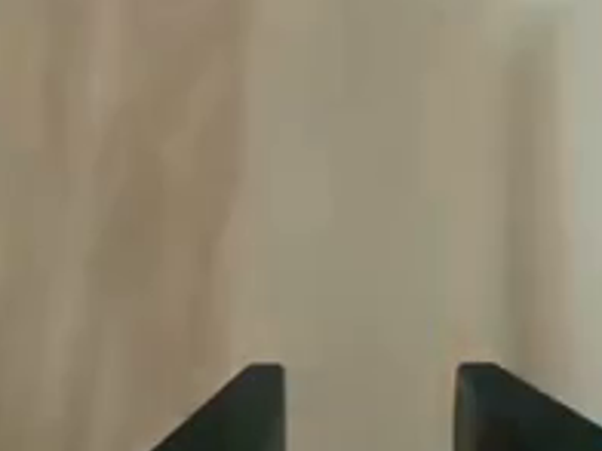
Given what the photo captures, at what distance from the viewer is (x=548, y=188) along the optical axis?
0.586ft

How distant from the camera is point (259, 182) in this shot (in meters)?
0.163

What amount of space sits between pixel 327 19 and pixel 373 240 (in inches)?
1.60

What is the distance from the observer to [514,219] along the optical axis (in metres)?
0.175

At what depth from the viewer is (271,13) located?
17.3cm

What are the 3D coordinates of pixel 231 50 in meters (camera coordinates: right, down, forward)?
(-0.012, -0.030, 0.169)

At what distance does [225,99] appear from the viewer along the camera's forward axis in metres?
0.166

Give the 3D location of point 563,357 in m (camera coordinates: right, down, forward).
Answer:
(0.045, 0.022, 0.169)

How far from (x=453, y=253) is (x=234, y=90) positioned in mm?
46

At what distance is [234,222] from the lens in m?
0.160

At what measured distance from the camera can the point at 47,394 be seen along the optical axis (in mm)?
145

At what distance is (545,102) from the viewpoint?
184mm

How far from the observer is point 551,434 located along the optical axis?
0.283 ft

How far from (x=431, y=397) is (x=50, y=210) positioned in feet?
0.221

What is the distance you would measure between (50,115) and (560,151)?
9.0cm

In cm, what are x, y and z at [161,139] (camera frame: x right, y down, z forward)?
(-2.3, -1.4, 16.1)
